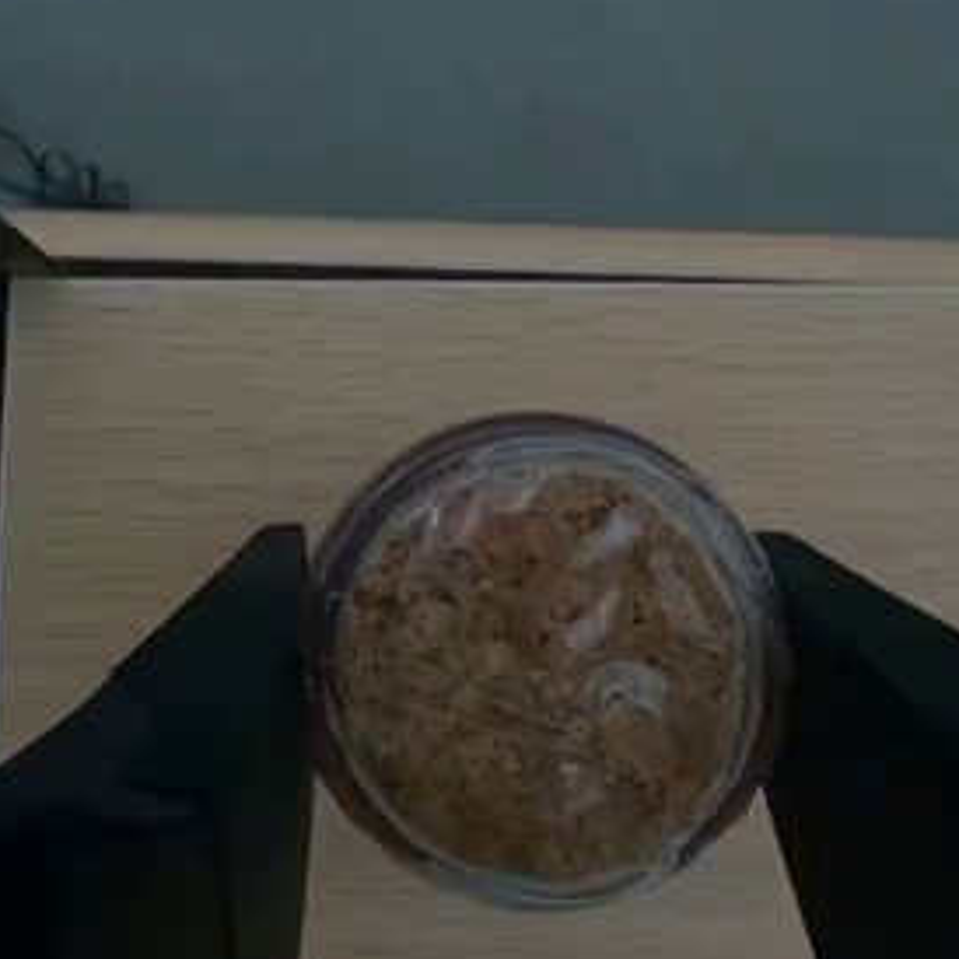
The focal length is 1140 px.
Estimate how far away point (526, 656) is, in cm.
8.7
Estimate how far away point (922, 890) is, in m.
0.072
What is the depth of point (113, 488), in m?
0.137
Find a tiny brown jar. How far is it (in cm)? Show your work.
Location: (540, 666)
Edge pixels: (551, 414), (551, 908)
Span in the image = 908 - 414 = 494 px
True span ~ 3.9 cm
Distance = focal length * true span / span in the image = 1140 * 3.9 / 494 = 9.0 cm
